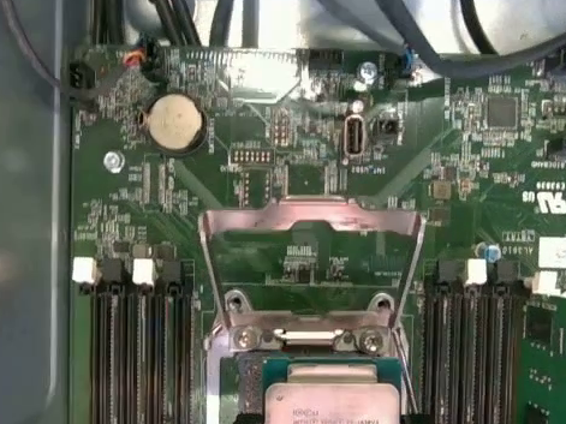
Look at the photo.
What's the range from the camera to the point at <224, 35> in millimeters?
The depth is 201 millimetres.
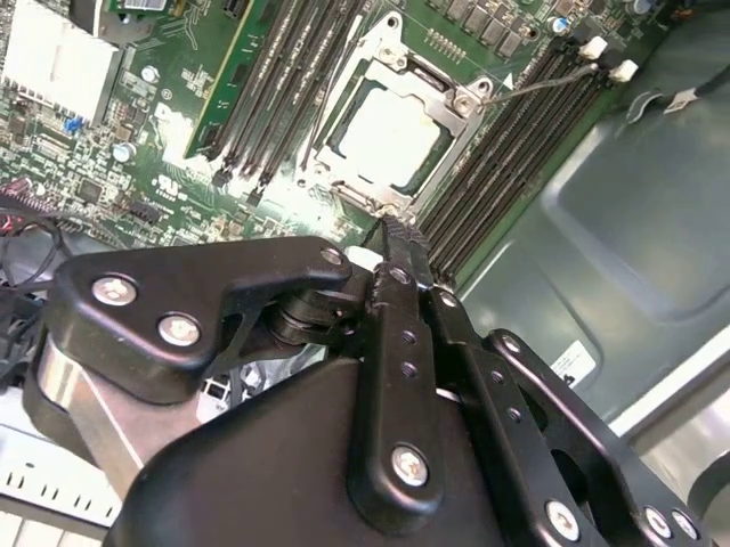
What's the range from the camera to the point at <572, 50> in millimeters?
The depth is 216 millimetres.
